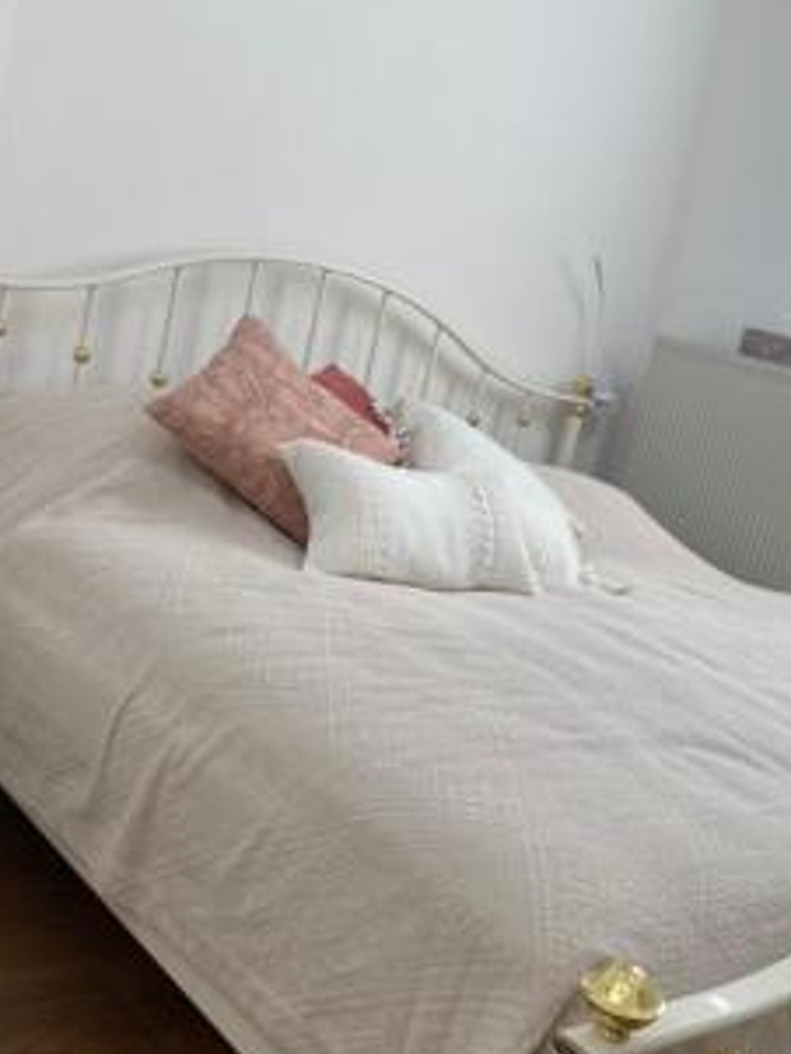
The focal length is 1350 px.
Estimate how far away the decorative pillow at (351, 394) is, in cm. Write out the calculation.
Edge pixels: (316, 371), (390, 430)
Actual span ≈ 18.4 cm
Span in the image = √((390 − 316)² + (430 − 371)²) = 95 px
Distance = focal length × actual span / span in the image = 1350 × 18.4 / 95 = 261.5 cm
